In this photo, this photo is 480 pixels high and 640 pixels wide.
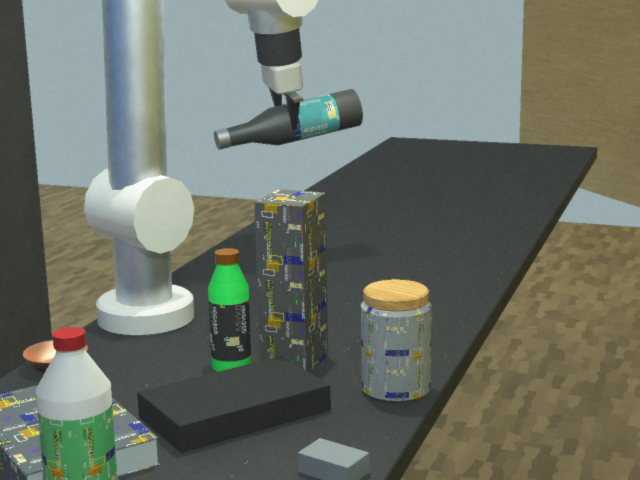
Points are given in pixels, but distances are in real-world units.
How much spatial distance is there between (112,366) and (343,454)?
16.47 inches

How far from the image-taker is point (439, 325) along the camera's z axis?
5.054ft

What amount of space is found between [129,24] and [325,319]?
0.459 meters

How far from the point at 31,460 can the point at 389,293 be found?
0.436 m

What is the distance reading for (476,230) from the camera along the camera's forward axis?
201.4 centimetres

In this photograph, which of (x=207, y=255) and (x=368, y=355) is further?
(x=207, y=255)

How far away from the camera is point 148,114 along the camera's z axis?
4.826 feet

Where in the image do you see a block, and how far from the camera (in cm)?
[333,461], 110.5 cm

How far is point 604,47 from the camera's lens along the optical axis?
235.14 inches

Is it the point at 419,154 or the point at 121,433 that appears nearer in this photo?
the point at 121,433

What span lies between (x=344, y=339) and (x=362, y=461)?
0.391m

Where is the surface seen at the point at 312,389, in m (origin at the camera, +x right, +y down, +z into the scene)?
(-0.009, 0.170, 1.255)

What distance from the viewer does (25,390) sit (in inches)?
49.92

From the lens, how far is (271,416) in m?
1.232

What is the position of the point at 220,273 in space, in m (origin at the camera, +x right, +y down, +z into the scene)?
(-0.123, 0.041, 1.365)

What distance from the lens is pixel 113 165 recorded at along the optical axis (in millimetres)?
1493

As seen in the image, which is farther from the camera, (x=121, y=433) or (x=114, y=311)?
(x=114, y=311)

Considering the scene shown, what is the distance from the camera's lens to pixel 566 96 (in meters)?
6.330

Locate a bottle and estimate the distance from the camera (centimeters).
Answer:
(75, 413), 100.9 centimeters
